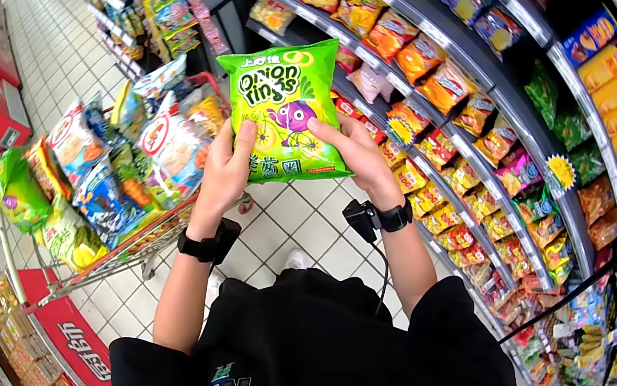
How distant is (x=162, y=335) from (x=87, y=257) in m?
0.413

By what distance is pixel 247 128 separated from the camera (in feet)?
1.012

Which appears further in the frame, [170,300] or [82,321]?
[82,321]

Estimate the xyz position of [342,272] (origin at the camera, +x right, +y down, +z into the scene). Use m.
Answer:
(0.192, 0.426, 1.413)

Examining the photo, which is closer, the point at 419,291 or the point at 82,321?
the point at 419,291

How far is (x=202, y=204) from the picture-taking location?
1.065 feet

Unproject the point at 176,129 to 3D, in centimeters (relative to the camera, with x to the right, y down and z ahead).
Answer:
(-30.9, -15.3, 56.9)

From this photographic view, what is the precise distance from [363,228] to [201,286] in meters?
0.246

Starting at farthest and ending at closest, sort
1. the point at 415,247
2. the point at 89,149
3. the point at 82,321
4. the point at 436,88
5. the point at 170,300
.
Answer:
the point at 82,321
the point at 436,88
the point at 89,149
the point at 415,247
the point at 170,300

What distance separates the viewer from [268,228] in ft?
4.775

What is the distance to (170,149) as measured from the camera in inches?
22.68

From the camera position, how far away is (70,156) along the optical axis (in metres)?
0.445

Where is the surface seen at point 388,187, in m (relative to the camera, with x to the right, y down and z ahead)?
(0.107, -0.007, 0.345)

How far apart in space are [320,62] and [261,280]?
4.146 ft

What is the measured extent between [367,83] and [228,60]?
82.7 cm

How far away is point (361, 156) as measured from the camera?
0.330 m

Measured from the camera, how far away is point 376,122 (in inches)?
44.78

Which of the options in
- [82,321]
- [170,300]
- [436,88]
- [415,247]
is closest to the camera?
[170,300]

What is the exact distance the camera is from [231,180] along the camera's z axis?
317 millimetres

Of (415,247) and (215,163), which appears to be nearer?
(215,163)

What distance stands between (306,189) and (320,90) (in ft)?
4.185

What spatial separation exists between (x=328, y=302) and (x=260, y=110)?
11.47 inches

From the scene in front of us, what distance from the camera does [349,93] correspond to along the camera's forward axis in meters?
1.134
